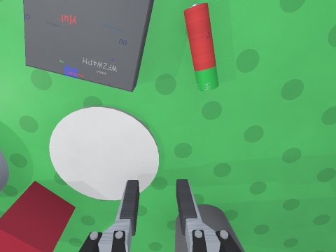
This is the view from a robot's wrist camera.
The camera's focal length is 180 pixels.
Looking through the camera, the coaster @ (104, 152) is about 15.0cm away.
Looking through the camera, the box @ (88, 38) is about 9.8cm away.
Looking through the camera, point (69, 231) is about 19.4cm away.
